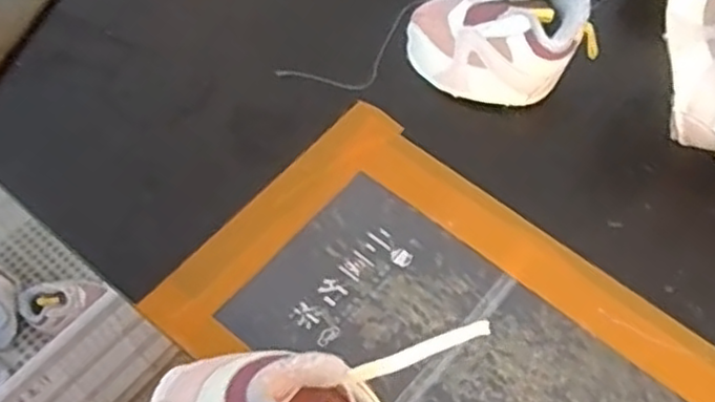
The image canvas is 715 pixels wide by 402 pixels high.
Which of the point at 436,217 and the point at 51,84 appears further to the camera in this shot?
the point at 51,84

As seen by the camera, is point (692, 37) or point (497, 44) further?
point (497, 44)

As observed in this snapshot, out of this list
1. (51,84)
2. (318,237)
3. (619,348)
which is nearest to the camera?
(619,348)

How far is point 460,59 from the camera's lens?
54.0 cm

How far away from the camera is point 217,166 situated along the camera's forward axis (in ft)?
1.689

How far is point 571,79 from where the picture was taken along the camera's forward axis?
1.850 ft

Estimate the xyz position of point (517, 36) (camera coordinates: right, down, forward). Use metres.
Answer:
(0.112, -0.115, 0.519)

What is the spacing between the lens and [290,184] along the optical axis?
513 millimetres

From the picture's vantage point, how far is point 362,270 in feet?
1.558

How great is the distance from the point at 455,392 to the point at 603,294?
117 millimetres

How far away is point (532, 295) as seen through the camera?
18.20 inches

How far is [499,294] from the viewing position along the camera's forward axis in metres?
0.465

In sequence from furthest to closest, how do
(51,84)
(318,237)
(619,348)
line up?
(51,84)
(318,237)
(619,348)

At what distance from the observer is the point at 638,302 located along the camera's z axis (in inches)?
18.21

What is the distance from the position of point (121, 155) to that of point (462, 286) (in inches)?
9.85

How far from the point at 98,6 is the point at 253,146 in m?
0.189

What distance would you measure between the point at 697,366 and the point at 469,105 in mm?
238

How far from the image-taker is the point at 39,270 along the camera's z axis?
1.361 m

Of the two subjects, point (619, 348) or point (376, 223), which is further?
point (376, 223)

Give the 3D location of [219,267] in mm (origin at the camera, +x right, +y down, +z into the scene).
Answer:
(-89, 43, 480)

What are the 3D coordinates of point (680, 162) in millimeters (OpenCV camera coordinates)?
(223, -27, 511)

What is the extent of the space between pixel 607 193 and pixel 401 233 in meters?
0.147

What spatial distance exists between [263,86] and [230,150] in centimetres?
6.4
